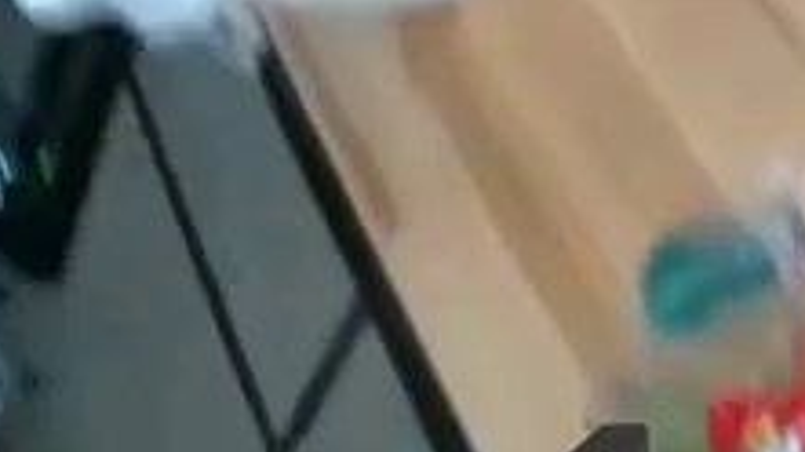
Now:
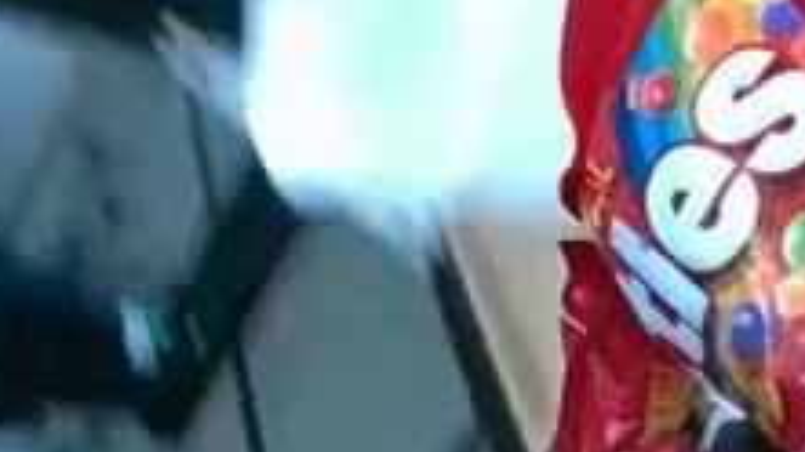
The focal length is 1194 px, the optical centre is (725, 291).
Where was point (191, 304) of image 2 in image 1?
[36, 138]
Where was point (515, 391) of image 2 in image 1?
[358, 195]
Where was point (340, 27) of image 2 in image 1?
out of view
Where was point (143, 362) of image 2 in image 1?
out of view
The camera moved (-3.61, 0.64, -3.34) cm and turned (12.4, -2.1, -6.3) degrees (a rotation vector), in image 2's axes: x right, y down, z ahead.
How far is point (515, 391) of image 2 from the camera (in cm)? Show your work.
In image 1: (358, 195)
Lens distortion: small
Corrected for the turn = (358, 195) rotated by (-12.4, 2.1, 6.3) degrees = (403, 417)
Parallax in x = 403 − 515 = -112 px
Pixels from centre = 403 − 725 = -322 px
Depth = (focal length × move right − pixels from centre × move ahead) ÷ parallax = (1194 × (-3.61) − (-322) × (-3.34)) ÷ (-112) = (-4310.34 − 1075.48) ÷ (-112) = -5385.82 ÷ (-112) = 48.1 cm
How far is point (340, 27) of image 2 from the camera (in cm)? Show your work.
In image 1: out of view, so can't triangulate
Depth by eye ≈ 44.2 cm
